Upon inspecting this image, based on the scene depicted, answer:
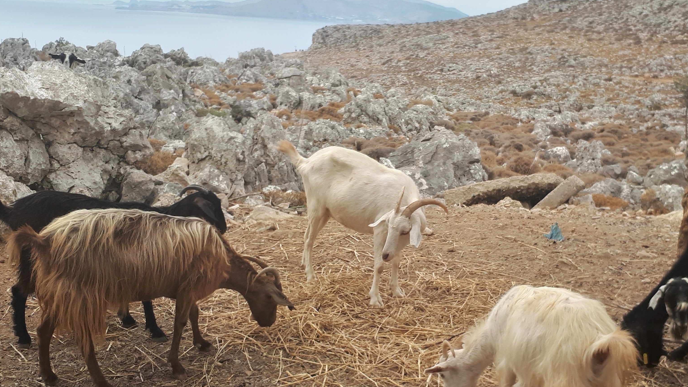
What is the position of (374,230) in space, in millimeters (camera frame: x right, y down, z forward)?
(347, 410, 6257)

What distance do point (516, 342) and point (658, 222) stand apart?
274 inches

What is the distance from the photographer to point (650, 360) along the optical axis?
4.42 meters

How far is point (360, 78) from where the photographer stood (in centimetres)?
5412

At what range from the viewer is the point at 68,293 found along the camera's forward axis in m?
4.47

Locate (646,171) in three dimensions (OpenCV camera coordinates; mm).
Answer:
(11861, -861, 20995)

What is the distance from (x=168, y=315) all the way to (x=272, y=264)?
5.03ft

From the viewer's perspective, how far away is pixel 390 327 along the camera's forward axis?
5.70m

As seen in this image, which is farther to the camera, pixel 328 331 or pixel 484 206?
pixel 484 206

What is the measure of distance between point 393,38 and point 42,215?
70.5 m

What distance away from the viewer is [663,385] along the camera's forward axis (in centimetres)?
451

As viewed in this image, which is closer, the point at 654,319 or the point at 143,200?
the point at 654,319

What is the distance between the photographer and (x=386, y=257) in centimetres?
580

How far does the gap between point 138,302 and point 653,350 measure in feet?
17.3

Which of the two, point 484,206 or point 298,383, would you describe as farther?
point 484,206

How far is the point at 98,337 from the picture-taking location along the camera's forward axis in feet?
15.0

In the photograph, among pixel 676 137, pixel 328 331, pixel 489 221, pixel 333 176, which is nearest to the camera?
pixel 328 331

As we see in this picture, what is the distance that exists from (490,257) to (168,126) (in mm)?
16085

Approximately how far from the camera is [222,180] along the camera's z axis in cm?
1219

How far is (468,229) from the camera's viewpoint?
869 centimetres

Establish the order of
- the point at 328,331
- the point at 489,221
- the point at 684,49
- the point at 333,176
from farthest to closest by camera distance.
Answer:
the point at 684,49 → the point at 489,221 → the point at 333,176 → the point at 328,331

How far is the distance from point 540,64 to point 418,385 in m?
52.8

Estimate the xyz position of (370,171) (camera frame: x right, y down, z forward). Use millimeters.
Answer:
(323, -257, 6613)
